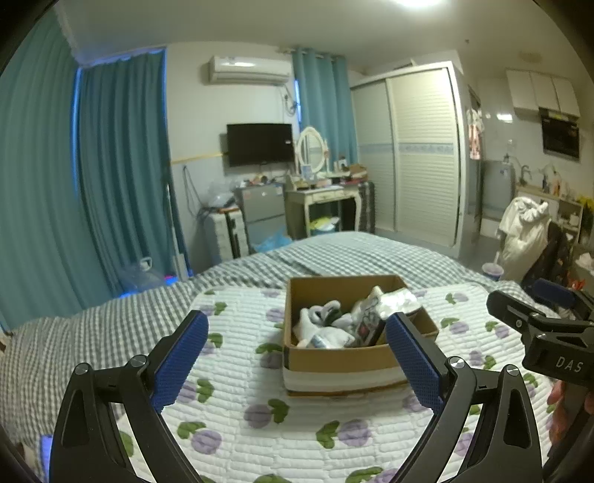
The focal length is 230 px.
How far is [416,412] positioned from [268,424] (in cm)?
21.7

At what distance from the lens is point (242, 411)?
27.7cm

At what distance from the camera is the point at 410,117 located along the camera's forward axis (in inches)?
77.01

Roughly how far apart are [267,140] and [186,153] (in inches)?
32.56

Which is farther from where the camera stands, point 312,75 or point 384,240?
point 312,75

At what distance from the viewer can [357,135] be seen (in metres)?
2.711

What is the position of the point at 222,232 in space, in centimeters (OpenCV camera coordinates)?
(-58.3, -13.8, 179.7)

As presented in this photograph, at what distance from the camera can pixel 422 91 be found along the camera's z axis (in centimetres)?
169.1

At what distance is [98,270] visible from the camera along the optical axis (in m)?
1.513

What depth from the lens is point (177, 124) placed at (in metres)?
1.718

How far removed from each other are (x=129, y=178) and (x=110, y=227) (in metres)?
0.491

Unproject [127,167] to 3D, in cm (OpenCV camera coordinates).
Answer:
(-151.9, -74.9, 157.9)

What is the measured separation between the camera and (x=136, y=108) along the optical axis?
1.440 meters

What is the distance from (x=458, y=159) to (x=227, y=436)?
98.87 inches

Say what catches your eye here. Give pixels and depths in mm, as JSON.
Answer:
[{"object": "pouch", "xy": [371, 319], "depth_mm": 319}]

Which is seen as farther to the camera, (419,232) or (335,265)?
(419,232)

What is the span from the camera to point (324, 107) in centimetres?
239.0
